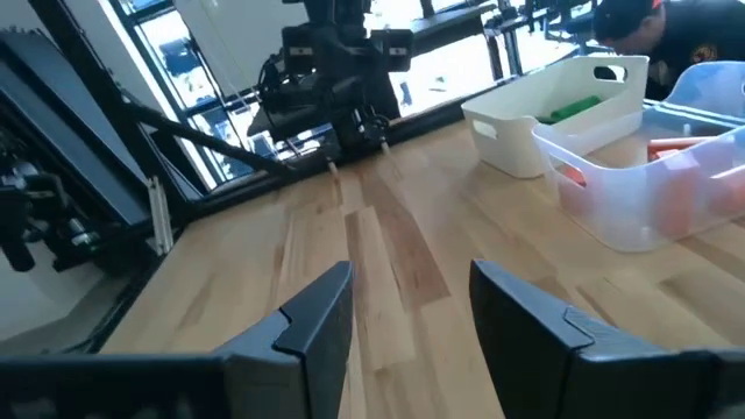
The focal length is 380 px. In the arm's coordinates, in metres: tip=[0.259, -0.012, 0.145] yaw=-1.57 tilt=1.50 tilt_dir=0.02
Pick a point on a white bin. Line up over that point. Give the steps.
White bin: at (508, 129)
Spot straight below the gripper: below the image
Offset right in the image ≈ 0.121 m
Offset up in the image ≈ 0.343 m
Image right, in the arm's axes = (cos(yaw), sin(yaw)) = (cos(-1.57), sin(-1.57)) = (0.001, -1.000)
Image up, in the arm's axes = (-sin(yaw), cos(yaw)) = (1.000, 0.001)
Move = offset right × image right + offset up × image up = 0.121 × (0.001, -1.000) + 0.343 × (1.000, 0.001) = (0.343, -0.121) m
Goal = tip + move = (0.259, -0.012) + (0.343, -0.121) = (0.602, -0.133) m
Length of the move = √(0.343² + (-0.121)²) = 0.364 m
Lined up before the move (within 0.02 m)? 0.364 ≥ 0.02, so no
